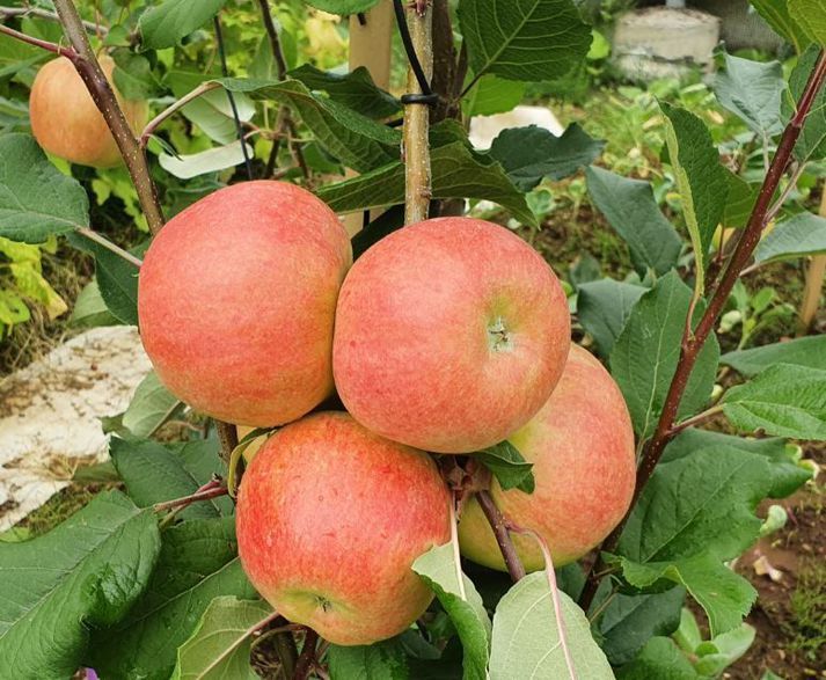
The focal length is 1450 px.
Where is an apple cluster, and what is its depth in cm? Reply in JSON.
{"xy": [395, 389], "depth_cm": 44.7}
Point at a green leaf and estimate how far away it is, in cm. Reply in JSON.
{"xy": [446, 183], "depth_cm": 52.8}
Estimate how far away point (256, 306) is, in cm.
45.5
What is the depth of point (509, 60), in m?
0.612
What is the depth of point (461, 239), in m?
0.456
